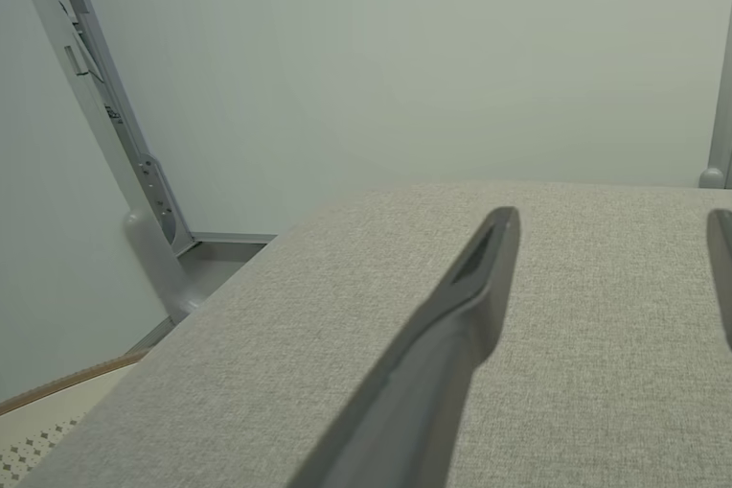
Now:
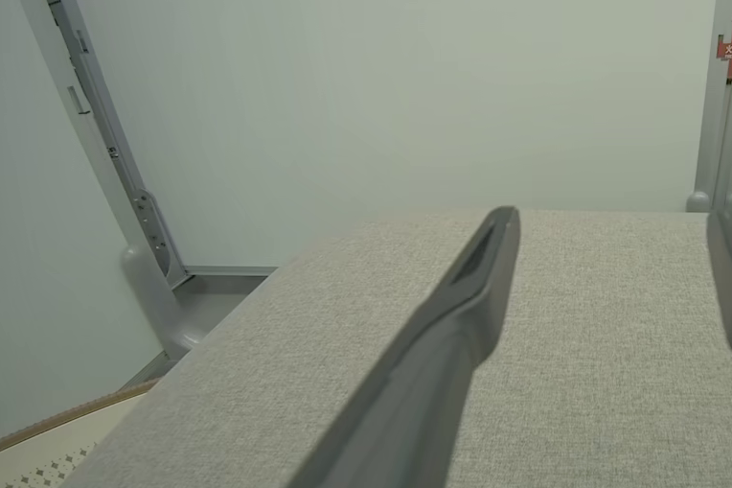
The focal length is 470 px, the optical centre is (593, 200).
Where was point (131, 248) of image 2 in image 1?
[134, 213]
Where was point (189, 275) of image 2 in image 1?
[195, 242]
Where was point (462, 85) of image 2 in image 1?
[470, 52]
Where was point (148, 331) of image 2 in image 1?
[153, 297]
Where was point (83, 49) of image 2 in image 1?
[83, 9]
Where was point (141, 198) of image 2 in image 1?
[145, 163]
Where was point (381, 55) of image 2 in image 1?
[387, 18]
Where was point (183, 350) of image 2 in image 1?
[183, 317]
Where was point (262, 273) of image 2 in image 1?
[265, 241]
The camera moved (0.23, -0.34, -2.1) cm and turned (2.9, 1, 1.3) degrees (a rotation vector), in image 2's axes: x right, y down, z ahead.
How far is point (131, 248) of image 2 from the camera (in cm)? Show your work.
In image 1: (134, 213)
Lens distortion: too large to triangulate
Depth by eye ~ 61.1 cm
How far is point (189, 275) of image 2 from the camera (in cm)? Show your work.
In image 1: (195, 242)
Lens distortion: too large to triangulate
Depth by eye ~ 86.7 cm
